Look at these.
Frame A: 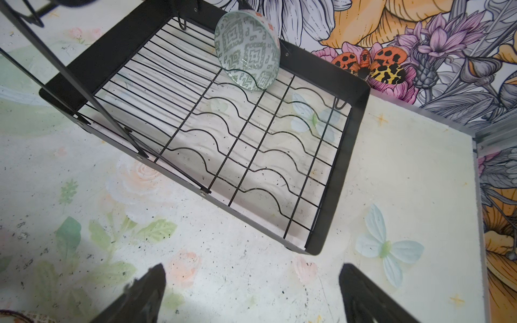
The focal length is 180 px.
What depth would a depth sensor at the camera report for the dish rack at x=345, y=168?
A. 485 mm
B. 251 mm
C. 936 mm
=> B
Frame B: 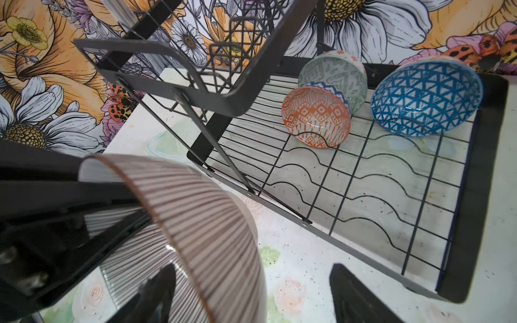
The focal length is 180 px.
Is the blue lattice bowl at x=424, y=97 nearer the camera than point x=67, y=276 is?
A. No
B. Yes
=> A
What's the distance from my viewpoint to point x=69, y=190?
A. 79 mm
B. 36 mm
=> A
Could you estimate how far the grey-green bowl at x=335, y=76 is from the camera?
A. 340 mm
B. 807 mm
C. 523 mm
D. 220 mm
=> A
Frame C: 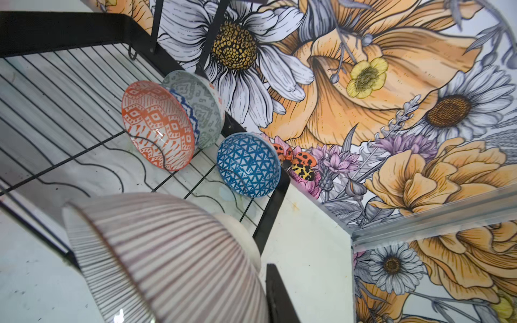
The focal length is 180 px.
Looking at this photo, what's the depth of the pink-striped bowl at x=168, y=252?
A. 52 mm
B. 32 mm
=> A
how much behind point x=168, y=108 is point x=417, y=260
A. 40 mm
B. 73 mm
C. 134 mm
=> C
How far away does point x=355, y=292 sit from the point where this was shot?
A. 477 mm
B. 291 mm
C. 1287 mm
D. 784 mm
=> A
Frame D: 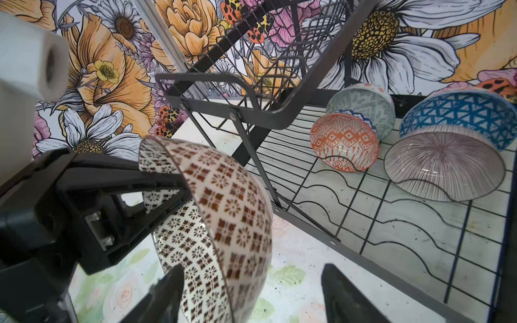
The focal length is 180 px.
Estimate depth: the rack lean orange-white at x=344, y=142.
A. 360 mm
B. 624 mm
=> A
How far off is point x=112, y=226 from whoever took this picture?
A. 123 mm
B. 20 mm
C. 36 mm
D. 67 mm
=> A
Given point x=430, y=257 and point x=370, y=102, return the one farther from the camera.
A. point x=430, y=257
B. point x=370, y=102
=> B
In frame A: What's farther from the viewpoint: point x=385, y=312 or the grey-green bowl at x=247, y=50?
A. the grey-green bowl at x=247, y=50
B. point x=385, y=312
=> A
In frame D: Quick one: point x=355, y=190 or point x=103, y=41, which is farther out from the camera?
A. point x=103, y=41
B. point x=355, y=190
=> A
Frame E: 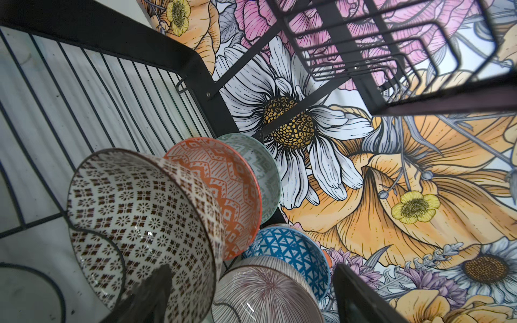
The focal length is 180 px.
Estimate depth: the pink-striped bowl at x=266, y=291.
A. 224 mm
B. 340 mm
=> A
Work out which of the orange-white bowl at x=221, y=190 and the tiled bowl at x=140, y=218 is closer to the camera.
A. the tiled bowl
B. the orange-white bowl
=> A
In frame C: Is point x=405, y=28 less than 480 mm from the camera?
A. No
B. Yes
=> B
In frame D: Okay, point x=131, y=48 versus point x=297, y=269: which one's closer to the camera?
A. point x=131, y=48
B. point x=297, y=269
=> B
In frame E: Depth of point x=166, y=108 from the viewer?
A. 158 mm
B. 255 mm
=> B
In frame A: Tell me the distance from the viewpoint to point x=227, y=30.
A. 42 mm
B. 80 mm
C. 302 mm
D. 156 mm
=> C
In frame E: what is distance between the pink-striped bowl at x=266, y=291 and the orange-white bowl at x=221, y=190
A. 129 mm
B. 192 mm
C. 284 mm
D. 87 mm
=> A
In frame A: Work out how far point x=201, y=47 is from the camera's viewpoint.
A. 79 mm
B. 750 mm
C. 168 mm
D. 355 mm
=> D
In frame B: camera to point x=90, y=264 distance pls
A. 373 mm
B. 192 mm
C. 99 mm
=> C
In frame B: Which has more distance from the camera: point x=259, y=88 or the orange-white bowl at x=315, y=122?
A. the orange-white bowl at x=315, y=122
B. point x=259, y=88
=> A
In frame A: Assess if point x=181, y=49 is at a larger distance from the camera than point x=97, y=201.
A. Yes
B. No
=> A
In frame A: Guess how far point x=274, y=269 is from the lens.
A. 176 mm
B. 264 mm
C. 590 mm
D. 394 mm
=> B
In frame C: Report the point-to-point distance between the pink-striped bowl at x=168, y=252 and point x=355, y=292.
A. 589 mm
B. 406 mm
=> A
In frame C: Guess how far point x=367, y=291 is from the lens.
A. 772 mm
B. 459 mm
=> B
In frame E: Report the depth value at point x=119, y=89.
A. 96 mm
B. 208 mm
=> B
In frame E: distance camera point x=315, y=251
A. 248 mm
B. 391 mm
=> A
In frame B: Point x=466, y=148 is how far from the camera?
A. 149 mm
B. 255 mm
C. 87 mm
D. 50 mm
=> B
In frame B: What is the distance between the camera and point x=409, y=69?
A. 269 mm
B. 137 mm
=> A
